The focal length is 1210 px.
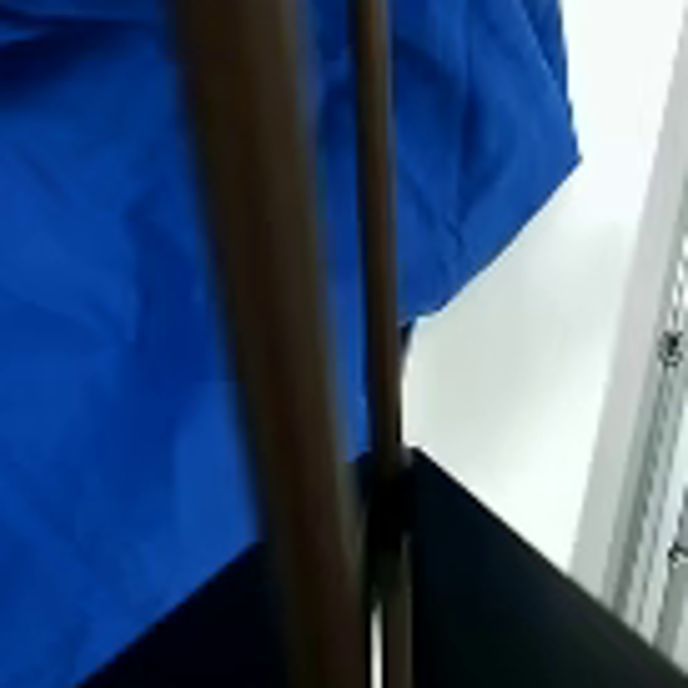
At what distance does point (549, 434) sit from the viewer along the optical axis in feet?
1.035

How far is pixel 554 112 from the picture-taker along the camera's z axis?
27.6 centimetres

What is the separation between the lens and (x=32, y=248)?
0.826 ft

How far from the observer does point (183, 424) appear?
0.261 metres

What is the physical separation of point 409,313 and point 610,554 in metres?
0.102

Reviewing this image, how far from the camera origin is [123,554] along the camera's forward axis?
0.263m

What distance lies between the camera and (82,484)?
262 mm

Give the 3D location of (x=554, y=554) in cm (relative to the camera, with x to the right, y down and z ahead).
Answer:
(5.6, 5.6, 32.2)

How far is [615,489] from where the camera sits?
1.065ft

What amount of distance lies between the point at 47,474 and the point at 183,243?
0.190 ft

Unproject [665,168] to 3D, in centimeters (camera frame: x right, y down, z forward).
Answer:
(8.5, -4.6, 31.6)

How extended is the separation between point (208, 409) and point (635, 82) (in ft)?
0.464

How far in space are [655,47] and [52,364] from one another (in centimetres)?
17.3

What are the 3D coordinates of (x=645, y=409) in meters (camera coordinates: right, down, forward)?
(0.081, 0.018, 0.323)

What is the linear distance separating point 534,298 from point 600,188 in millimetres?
34

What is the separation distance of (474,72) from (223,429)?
94 mm

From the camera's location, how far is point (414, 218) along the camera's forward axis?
0.254 m

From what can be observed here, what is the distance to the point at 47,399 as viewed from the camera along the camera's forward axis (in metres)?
0.260
